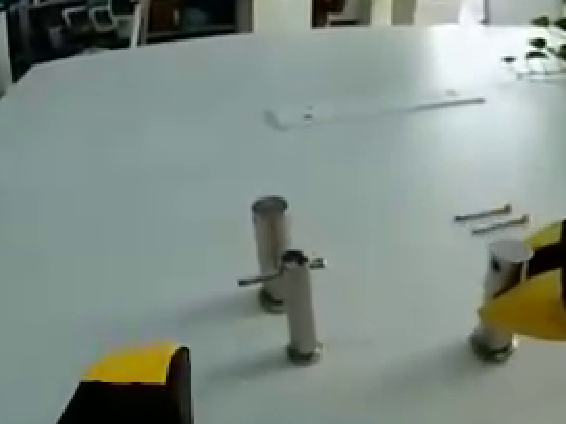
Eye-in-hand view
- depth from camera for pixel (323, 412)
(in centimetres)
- 19.0 centimeters.
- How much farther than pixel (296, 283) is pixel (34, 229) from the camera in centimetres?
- 14.0 centimeters.
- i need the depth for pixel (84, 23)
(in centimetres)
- 401.3 centimeters.
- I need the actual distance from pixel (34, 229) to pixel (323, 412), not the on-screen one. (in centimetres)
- 27.5 centimeters.
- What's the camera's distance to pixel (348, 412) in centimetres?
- 19.0 centimeters.
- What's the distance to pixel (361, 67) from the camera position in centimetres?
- 69.6 centimeters.
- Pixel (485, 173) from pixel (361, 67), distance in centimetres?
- 39.0 centimeters.
